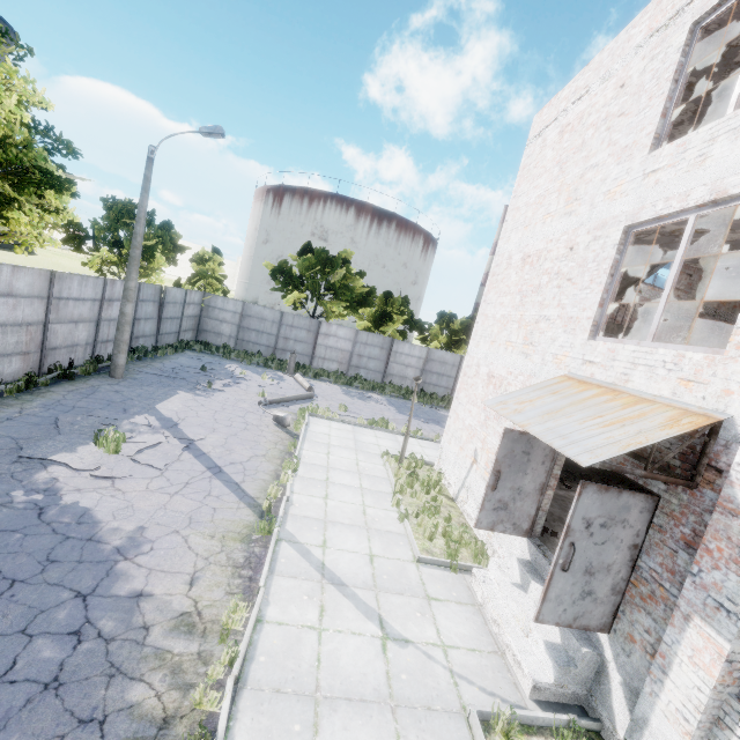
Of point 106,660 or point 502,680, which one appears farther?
point 502,680

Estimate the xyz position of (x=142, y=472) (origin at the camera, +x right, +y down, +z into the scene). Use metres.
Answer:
(-5.34, 2.40, 8.70)

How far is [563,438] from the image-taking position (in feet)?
16.7

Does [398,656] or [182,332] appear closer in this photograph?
[398,656]

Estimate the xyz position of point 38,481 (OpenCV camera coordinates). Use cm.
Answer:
(-668, 225, 746)

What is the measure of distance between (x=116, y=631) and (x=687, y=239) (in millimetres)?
9922

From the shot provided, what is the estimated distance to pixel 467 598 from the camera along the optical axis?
720 cm

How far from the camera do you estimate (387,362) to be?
29.3 meters

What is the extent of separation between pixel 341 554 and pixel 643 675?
16.3ft

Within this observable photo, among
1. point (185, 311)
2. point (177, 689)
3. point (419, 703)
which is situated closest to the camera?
point (177, 689)

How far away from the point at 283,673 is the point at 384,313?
94.7 ft

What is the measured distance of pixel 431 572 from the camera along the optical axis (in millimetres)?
7699

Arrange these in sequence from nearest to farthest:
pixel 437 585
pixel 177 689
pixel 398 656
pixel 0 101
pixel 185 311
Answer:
pixel 177 689
pixel 398 656
pixel 437 585
pixel 0 101
pixel 185 311

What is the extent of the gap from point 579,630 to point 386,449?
818 centimetres

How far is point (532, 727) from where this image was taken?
4.99m

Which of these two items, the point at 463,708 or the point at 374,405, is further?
the point at 374,405

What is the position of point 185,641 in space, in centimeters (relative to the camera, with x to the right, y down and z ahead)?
(-248, 365, 498)

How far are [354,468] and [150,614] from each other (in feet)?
23.6

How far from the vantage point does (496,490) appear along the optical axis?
741 cm

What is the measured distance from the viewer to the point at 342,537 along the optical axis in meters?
8.16

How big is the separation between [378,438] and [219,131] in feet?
43.7

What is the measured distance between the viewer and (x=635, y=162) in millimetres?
7062

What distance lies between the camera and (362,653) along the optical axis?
545 cm
